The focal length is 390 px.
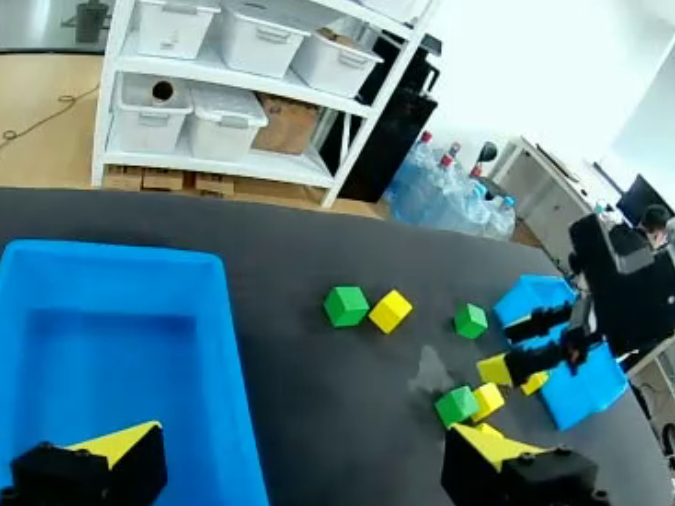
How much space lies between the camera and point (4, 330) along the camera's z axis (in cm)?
18.2

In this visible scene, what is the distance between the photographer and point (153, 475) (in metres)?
0.09

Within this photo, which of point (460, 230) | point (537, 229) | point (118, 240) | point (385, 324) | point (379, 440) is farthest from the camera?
point (537, 229)

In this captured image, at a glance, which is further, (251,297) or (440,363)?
(440,363)

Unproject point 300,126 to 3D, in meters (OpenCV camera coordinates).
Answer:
(-0.163, -0.595, 1.740)

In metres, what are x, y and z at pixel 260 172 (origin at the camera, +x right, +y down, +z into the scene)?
(-0.337, -0.363, 1.672)

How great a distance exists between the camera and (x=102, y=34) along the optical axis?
2.02m

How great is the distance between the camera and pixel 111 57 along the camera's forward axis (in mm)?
1049

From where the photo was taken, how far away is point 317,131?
199.5 centimetres

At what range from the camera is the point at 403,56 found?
1.47m

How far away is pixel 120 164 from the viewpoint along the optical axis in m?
1.44

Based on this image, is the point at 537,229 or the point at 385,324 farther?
the point at 537,229

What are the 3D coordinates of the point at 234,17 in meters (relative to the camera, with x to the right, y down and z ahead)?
(-0.348, -0.865, 1.184)

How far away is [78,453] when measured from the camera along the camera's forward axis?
0.220 ft

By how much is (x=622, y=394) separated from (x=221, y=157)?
159.4 cm

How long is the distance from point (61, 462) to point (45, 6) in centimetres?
311.6

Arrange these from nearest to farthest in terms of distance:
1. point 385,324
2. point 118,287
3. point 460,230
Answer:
point 118,287
point 385,324
point 460,230

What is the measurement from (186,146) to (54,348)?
1.44 m

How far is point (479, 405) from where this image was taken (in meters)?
0.37

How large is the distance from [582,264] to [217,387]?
284mm

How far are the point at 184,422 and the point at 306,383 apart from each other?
4.52 inches

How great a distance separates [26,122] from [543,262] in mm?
2213
